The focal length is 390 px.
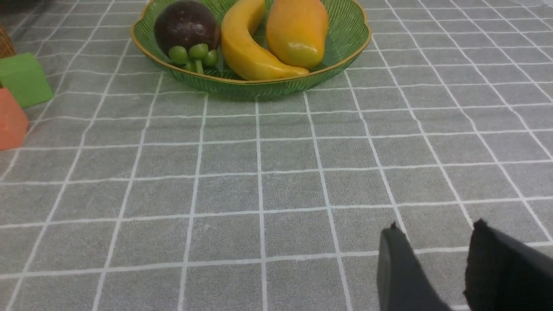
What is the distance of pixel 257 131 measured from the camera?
33.8cm

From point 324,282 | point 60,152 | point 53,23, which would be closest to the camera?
point 324,282

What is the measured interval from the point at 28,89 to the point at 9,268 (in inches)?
7.25

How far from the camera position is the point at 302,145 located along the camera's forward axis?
0.325 m

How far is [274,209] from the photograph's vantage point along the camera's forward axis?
10.78 inches

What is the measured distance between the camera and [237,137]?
13.07 inches

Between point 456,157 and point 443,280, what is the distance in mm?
119

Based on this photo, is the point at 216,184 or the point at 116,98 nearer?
the point at 216,184

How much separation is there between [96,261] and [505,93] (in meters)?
0.383

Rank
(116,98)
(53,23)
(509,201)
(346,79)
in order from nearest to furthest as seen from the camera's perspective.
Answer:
(509,201) < (116,98) < (346,79) < (53,23)

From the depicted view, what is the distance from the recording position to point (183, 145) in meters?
0.323

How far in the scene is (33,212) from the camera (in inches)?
10.62

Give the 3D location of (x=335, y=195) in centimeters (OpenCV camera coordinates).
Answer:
(3.7, 2.4, 28.4)

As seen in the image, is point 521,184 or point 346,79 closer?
point 521,184

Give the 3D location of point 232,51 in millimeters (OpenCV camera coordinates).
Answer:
(-50, -107, 375)

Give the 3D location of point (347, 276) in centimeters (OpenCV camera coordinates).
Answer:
(3.8, 6.9, 23.7)

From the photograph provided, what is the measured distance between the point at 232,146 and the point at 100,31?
27.4 centimetres

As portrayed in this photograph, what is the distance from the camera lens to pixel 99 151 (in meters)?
0.316

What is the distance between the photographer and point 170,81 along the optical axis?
39.4 centimetres

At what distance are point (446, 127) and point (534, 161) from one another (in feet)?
0.233

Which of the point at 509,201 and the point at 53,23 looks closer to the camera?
the point at 509,201

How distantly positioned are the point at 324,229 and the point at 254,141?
0.343 feet

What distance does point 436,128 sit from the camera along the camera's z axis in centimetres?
34.4
